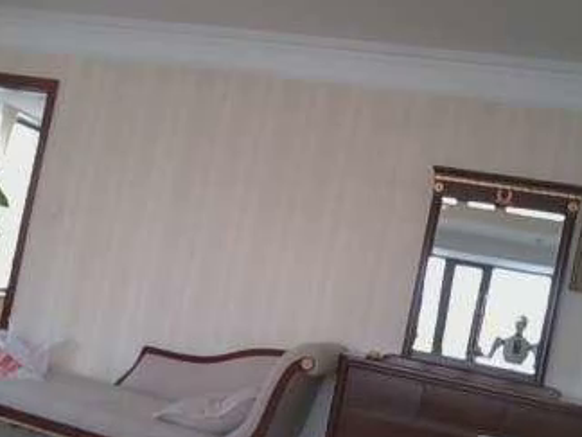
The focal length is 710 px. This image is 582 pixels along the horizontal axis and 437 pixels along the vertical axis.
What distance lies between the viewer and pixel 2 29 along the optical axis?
430.6cm

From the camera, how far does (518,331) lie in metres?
3.37

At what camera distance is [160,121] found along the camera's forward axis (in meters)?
3.99

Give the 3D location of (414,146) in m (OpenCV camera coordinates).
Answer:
(0.619, -0.357, 3.651)

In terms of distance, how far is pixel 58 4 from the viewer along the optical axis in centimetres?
398.2

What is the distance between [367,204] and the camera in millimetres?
3658

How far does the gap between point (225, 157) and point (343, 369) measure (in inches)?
54.33

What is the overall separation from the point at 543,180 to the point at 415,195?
60.6cm

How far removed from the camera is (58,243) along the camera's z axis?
4.01m

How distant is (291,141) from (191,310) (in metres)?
1.05

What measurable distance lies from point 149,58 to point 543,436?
2.83m

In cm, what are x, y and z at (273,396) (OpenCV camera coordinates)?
(-7.3, 75.1, 293.6)

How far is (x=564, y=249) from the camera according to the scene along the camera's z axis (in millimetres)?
3378

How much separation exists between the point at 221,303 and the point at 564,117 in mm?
1946

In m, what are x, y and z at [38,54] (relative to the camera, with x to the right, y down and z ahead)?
(-1.476, -0.948, 4.217)

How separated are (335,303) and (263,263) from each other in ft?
1.43

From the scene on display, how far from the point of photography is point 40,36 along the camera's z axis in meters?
4.23

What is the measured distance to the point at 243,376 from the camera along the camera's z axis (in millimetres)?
3550
